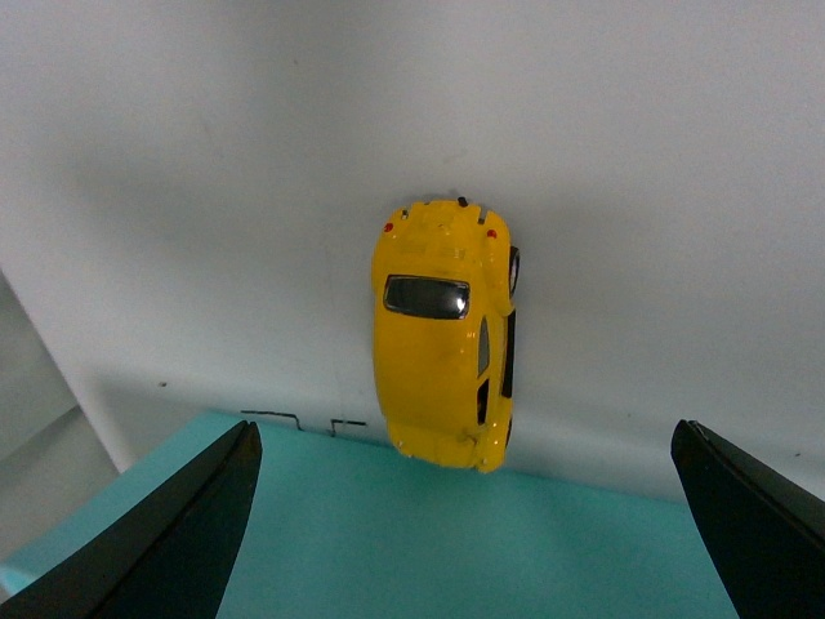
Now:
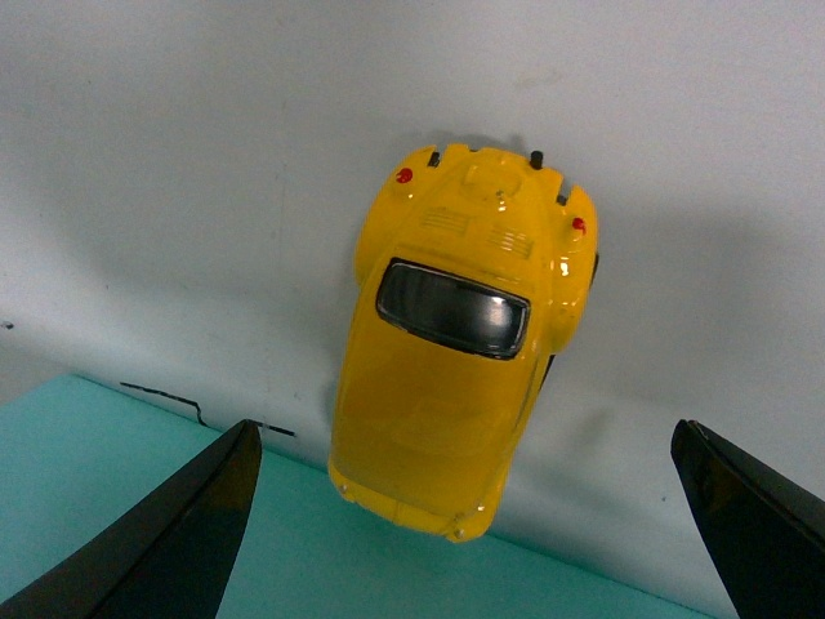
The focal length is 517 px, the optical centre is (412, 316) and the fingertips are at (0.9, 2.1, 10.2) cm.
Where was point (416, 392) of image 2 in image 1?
[418, 354]
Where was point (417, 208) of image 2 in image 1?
[397, 244]
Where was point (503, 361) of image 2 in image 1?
[460, 320]
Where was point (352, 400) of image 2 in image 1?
[382, 370]
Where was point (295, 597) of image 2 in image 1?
[377, 529]
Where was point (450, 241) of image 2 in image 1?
[418, 259]
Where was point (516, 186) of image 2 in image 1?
[450, 219]
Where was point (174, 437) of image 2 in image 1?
[279, 444]
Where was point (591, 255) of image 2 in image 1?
[505, 249]
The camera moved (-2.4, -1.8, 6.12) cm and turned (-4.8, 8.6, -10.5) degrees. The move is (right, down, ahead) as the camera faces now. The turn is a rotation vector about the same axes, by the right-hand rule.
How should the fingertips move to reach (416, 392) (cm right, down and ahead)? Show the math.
Same point in image 1: (418, 354)
Lens distortion: small
Without the rotation = (418, 354) rotated by (4.8, -8.6, 10.5) degrees = (337, 304)
Parallax in y = 304 - 392 = -88 px
Pixels from centre = 304 - 316 = -12 px
Depth = (focal length * move down - pixels from centre * move ahead) / parallax = (517 * (-1.8) - (-12) * 6.12) / (-88) = (-930.6 - (-73.44)) / (-88) = -857.16 / (-88) = 9.7 cm
Right of the camera = (x - centre x) * depth / focal length = (416 - 412) * 9.7 / 517 = 0.1 cm
Down from the camera = (y - centre y) * depth / focal length = (392 - 316) * 9.7 / 517 = 1.4 cm
Offset = (right, down, depth) - fingertips = (0.1, 1.4, 9.7) - (0.9, 2.1, 10.2) = (-0.8, -0.7, -0.5) cm
Between the fingers? yes
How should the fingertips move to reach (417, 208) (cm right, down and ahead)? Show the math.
Same point in image 1: (397, 244)
Lens distortion: small
Without the rotation = (397, 244) rotated by (4.8, -8.6, 10.5) degrees = (336, 189)
Parallax in x = 336 - 417 = -81 px
Pixels from centre = 336 - 412 = -76 px
Depth = (focal length * move right - pixels from centre * move ahead) / parallax = (517 * (-2.4) - (-76) * 6.12) / (-81) = (-1240.8 - (-465.12)) / (-81) = -775.68 / (-81) = 9.6 cm
Right of the camera = (x - centre x) * depth / focal length = (417 - 412) * 9.6 / 517 = 0.1 cm
Down from the camera = (y - centre y) * depth / focal length = (208 - 316) * 9.6 / 517 = -2.0 cm
Offset = (right, down, depth) - fingertips = (0.1, -2.0, 9.6) - (0.9, 2.1, 10.2) = (-0.8, -4.1, -0.6) cm
Between the fingers? no
